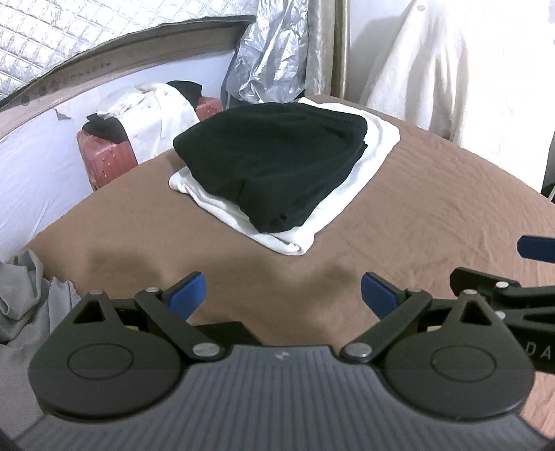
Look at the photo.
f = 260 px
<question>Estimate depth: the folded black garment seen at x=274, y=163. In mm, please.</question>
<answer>Approx. 425 mm.</answer>
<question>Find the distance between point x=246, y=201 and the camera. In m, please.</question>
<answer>Approx. 0.387 m.</answer>
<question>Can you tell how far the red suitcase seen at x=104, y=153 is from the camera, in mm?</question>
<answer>Approx. 553 mm.</answer>
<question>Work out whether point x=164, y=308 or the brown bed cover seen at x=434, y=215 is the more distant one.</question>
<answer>The brown bed cover seen at x=434, y=215.</answer>
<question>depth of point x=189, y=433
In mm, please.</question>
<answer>Approx. 37 mm.</answer>
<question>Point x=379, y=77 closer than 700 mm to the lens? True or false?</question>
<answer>False.</answer>
